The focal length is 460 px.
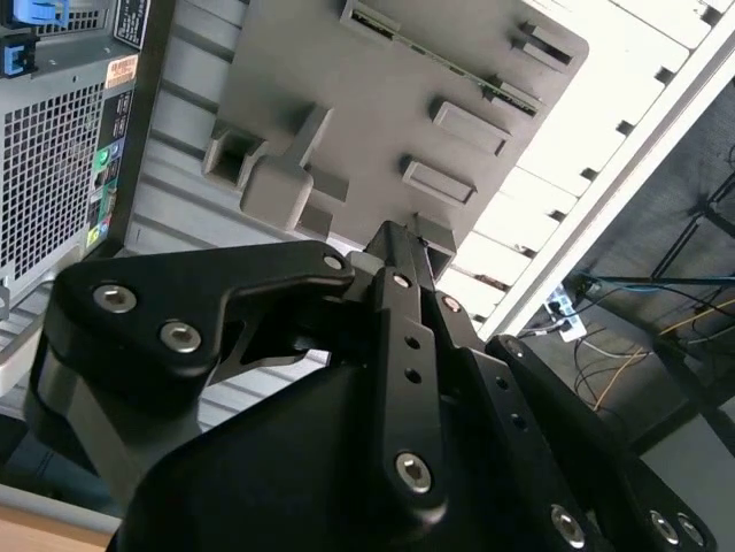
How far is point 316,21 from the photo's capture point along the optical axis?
0.984 ft

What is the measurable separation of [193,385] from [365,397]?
0.101ft

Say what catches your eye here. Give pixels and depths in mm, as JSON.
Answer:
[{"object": "ram", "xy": [454, 59], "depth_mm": 308}]

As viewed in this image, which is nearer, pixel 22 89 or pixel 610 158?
pixel 22 89

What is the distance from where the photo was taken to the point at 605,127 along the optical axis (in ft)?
1.099

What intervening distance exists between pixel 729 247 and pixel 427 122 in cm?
134.6

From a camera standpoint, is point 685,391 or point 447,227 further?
point 685,391

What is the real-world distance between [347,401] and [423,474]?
0.070 ft

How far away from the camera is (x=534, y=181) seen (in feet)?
1.177

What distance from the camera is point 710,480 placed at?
143.0 cm

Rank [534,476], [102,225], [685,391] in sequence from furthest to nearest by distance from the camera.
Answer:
[685,391]
[102,225]
[534,476]

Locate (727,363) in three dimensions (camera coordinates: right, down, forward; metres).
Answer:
(1.176, 0.297, 1.462)

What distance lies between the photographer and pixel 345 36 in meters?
0.304

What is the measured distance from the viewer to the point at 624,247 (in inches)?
51.13

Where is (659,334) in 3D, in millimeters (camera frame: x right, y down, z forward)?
(921, 193, 1412)

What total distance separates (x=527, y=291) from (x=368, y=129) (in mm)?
207

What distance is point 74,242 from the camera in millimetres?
322

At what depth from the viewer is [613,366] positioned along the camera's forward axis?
1.502 meters
